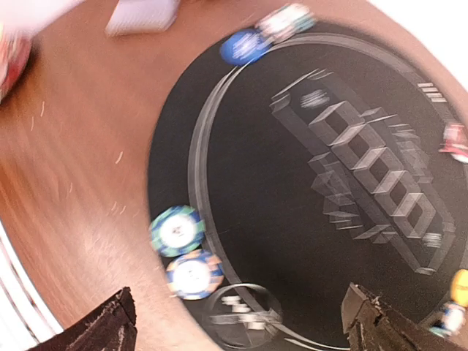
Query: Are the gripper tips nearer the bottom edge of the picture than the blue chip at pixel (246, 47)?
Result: yes
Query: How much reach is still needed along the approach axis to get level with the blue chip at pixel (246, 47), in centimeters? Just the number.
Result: 24.6
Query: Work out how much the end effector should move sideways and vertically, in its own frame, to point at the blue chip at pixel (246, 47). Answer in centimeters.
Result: right by 0.8 and up by 11.7
